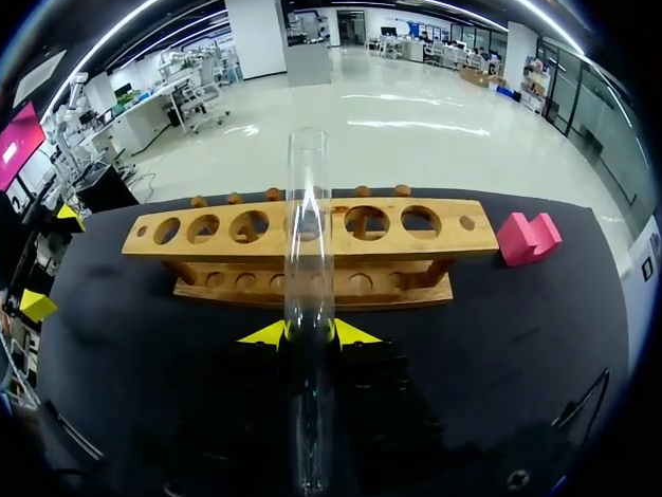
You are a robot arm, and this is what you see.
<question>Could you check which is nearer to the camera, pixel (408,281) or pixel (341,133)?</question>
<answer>pixel (408,281)</answer>
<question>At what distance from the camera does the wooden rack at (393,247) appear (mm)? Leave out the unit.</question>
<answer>99</answer>
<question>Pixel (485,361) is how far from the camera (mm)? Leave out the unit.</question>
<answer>132</answer>
